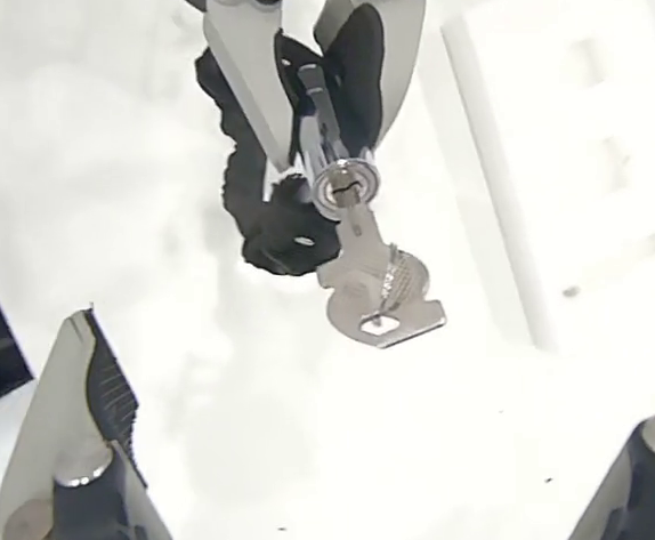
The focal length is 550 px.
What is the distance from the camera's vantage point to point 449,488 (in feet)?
1.590

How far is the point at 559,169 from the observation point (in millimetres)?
448

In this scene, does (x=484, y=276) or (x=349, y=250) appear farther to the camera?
(x=484, y=276)

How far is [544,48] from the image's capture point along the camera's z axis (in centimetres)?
43.8

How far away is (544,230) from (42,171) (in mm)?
394

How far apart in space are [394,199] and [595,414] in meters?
0.290

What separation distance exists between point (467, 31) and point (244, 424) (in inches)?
14.32

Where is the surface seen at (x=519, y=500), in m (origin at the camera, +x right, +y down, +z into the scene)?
(0.180, 0.223, 0.495)

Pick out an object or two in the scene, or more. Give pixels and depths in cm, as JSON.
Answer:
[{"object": "white foam tray", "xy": [597, 155], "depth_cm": 45.5}]

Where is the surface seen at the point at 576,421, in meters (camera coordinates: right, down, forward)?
(0.239, 0.150, 0.500)

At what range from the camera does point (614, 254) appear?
1.518ft

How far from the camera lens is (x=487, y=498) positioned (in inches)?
19.32

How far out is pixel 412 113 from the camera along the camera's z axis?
463 millimetres

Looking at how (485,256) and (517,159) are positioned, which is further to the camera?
(485,256)

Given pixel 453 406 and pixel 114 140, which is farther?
pixel 453 406

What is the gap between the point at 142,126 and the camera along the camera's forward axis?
1.428 feet

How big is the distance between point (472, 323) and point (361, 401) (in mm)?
121

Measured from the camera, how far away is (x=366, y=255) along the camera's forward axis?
0.456 ft
